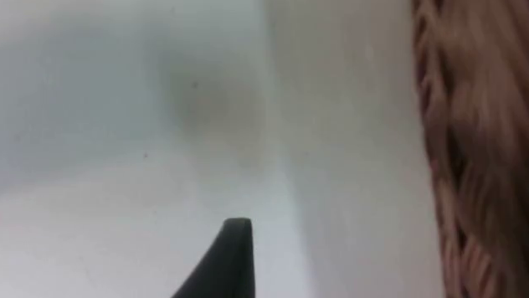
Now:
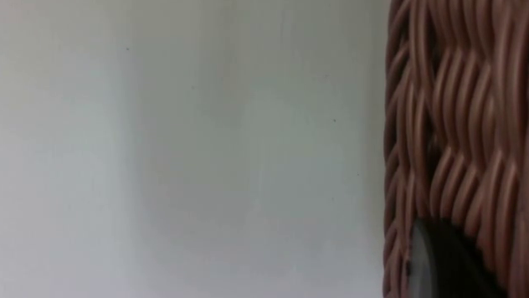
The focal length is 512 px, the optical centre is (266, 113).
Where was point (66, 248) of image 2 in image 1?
out of view
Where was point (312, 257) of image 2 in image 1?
out of view
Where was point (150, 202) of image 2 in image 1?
out of view
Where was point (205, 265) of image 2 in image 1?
out of view
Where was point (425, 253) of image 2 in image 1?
on the gripper
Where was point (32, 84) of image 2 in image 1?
out of view
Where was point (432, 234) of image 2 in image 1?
on the gripper
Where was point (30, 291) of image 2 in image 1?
out of view
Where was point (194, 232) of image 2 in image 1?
out of view
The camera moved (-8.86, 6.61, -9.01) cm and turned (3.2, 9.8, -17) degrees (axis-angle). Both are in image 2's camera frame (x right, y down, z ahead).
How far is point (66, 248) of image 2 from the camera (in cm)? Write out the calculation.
In image 1: out of view, so can't triangulate
Estimated depth ≈ 20.8 cm
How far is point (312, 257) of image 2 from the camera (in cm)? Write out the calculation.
In image 1: out of view, so can't triangulate
Estimated depth ≈ 25.4 cm
